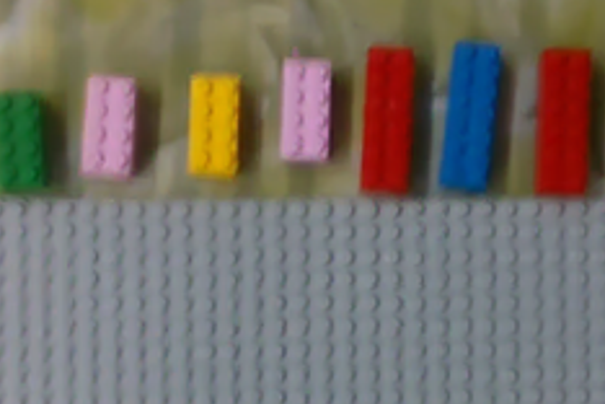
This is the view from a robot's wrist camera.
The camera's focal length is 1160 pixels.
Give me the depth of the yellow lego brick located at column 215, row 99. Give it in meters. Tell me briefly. 0.376 m.
